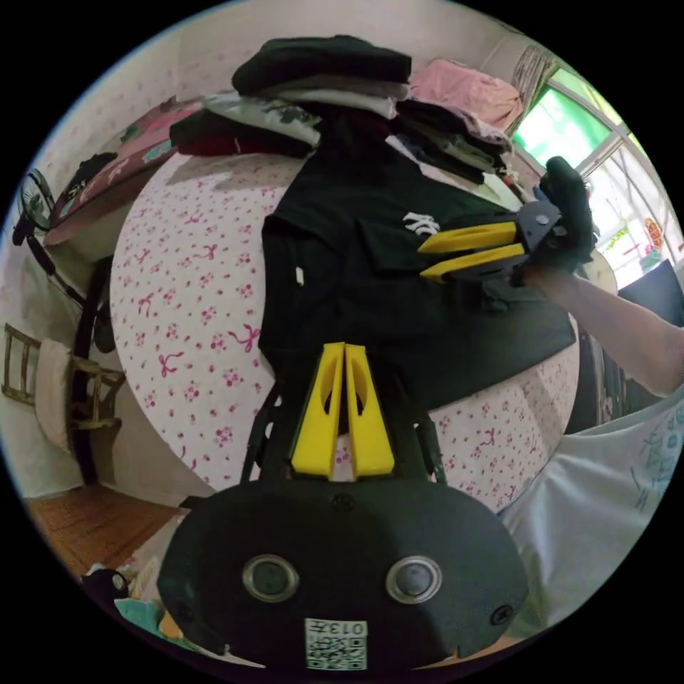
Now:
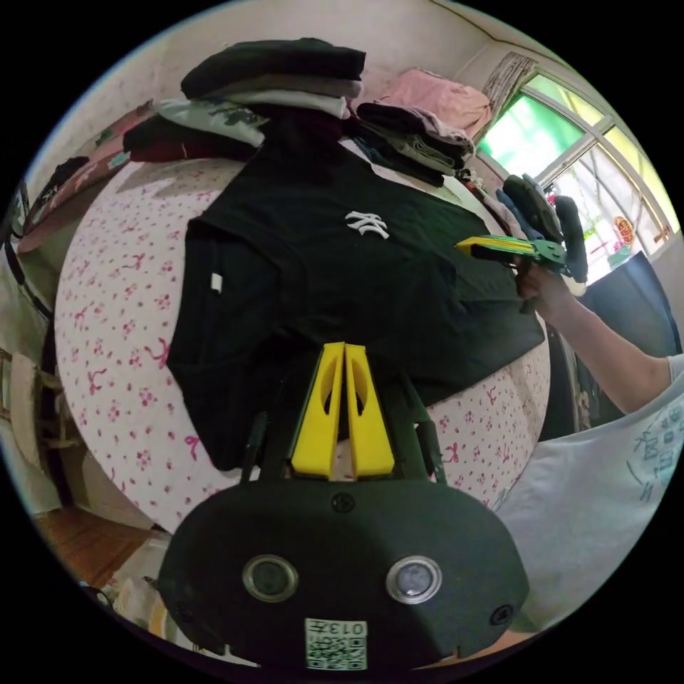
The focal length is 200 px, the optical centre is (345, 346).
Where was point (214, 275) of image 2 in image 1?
[297, 269]
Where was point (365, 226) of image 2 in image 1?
[421, 228]
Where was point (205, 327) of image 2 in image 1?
[292, 315]
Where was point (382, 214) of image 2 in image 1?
[435, 215]
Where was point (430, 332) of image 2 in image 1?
[477, 328]
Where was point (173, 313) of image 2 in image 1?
[258, 302]
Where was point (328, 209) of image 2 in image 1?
[387, 210]
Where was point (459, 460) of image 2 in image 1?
[494, 443]
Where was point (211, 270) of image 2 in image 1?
[294, 264]
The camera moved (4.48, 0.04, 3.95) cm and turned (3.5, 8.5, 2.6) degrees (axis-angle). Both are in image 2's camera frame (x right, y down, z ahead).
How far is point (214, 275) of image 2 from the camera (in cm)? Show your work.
Same point in image 1: (297, 269)
Lens distortion: too large to triangulate
Estimated depth ≈ 17.7 cm
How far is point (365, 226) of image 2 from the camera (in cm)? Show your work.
Same point in image 1: (421, 228)
Lens distortion: too large to triangulate
Estimated depth ≈ 28.2 cm
